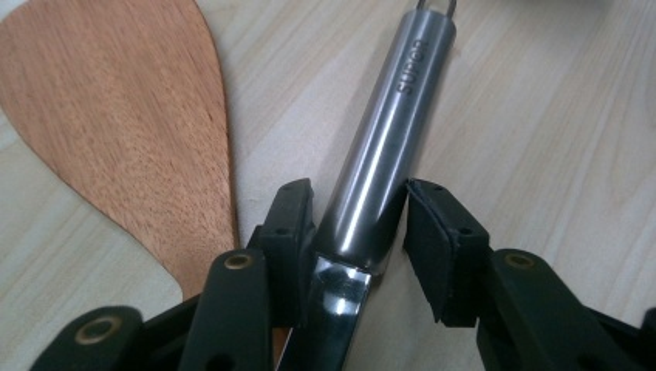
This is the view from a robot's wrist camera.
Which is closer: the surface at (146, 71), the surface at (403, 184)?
the surface at (403, 184)
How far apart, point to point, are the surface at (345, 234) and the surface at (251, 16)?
10.6 centimeters
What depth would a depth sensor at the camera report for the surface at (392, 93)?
9.8 centimeters
